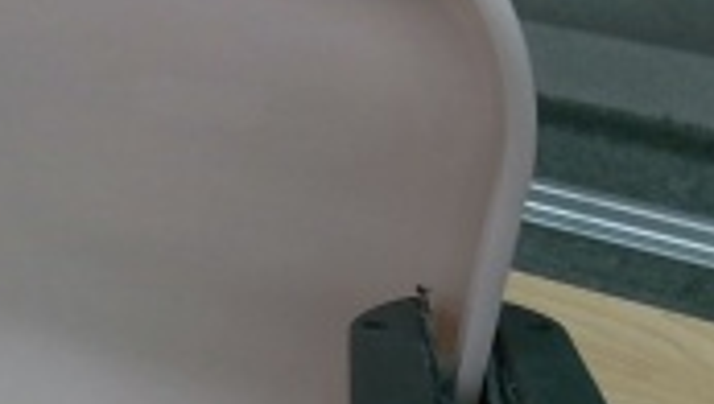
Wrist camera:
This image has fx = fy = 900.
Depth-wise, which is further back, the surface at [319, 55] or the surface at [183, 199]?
the surface at [183, 199]
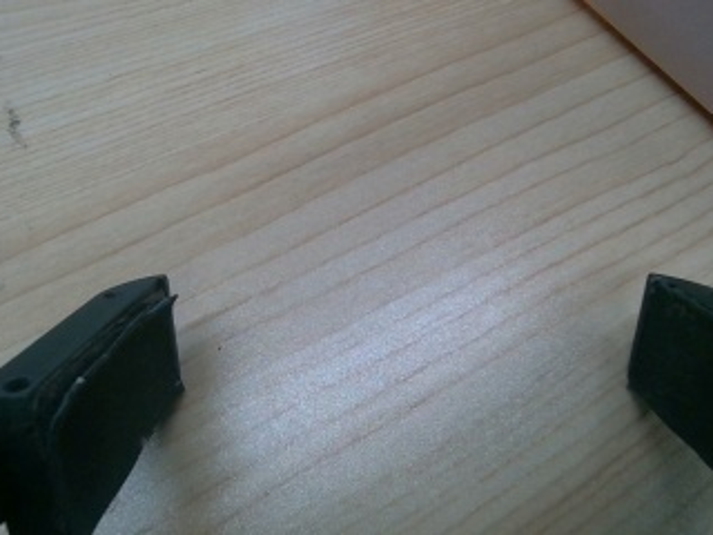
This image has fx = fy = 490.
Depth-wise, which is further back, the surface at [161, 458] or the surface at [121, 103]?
the surface at [121, 103]
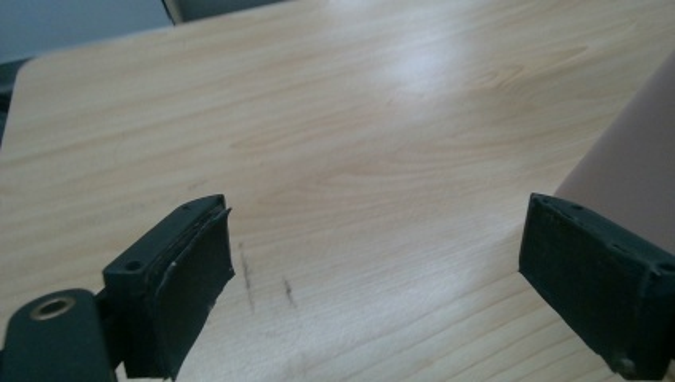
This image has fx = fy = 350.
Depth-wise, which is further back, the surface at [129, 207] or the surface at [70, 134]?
the surface at [70, 134]
